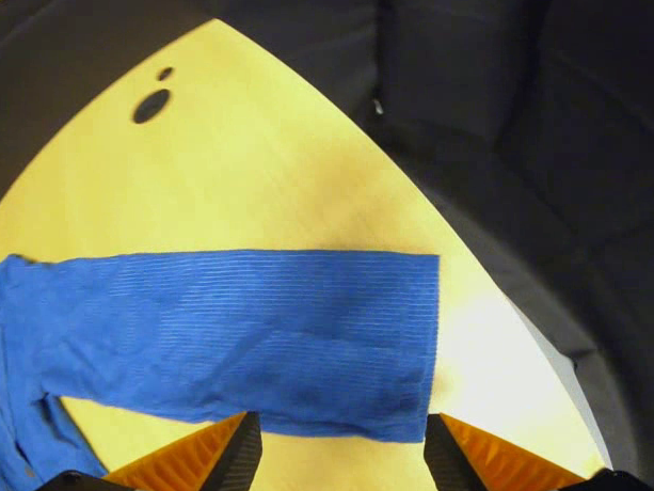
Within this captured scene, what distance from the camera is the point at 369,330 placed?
0.678 ft

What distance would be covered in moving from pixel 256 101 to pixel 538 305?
70.4 centimetres

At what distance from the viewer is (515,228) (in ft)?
2.236

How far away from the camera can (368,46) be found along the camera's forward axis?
23.45 inches

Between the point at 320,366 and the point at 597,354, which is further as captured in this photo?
the point at 597,354

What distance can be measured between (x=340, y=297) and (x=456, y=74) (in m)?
0.602

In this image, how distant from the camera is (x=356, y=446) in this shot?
0.185m

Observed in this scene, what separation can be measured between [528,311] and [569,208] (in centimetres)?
27.2

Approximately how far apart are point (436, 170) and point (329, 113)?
56.0 cm

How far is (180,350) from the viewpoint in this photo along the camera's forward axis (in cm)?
22.6

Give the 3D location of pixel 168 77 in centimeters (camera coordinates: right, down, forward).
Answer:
(-19.2, -24.1, 33.9)

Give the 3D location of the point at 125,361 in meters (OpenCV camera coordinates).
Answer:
(-0.168, 0.102, 0.231)

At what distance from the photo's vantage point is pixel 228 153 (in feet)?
0.896

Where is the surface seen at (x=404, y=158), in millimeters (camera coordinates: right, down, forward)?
(185, -242, 788)

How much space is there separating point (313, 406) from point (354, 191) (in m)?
0.168

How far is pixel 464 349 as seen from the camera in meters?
0.195

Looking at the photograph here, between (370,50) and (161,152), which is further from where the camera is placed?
(370,50)

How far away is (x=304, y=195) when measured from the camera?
24.6cm

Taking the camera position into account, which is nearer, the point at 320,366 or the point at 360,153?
the point at 320,366

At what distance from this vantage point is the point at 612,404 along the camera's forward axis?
20.83 inches

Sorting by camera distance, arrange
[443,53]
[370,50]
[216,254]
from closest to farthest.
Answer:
[216,254] → [443,53] → [370,50]

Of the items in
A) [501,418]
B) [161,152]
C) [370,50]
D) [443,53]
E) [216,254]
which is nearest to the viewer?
[501,418]

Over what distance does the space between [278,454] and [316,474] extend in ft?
0.101
